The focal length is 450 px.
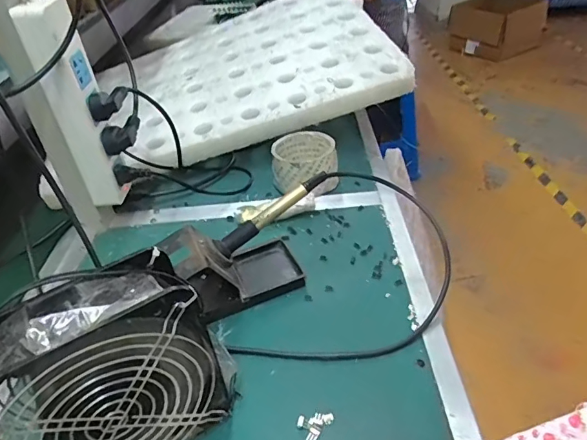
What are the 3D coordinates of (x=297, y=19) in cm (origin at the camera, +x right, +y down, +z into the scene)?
(0.7, -36.7, 81.7)

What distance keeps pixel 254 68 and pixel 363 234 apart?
36.7cm

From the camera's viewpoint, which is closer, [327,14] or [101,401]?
[101,401]

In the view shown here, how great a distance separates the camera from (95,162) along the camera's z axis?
1.681 feet

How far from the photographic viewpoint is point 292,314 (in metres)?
0.435

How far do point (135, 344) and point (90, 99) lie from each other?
321 millimetres

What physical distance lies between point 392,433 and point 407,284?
0.151m

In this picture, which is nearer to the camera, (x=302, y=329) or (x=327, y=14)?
(x=302, y=329)

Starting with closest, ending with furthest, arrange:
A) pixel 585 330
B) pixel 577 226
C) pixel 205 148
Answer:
pixel 205 148 < pixel 585 330 < pixel 577 226

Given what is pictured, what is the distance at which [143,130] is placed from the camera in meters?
0.689

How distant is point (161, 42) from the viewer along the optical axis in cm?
115.5

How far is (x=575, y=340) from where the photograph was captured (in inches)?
52.40

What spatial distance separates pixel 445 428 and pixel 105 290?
0.264 metres

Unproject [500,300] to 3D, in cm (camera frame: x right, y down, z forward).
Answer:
(65.9, 25.8, 142.8)

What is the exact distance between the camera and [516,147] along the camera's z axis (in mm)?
2169

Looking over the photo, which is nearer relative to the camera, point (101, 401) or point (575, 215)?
point (101, 401)

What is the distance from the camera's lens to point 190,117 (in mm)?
669

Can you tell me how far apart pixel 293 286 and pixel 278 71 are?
0.393 m

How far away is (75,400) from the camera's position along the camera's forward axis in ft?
0.871

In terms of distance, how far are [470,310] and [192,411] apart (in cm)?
129.5

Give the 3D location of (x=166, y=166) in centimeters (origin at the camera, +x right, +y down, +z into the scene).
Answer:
(-17.5, -7.5, 62.0)

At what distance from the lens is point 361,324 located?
1.380ft

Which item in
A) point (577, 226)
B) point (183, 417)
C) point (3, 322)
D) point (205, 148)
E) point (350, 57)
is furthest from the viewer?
point (577, 226)
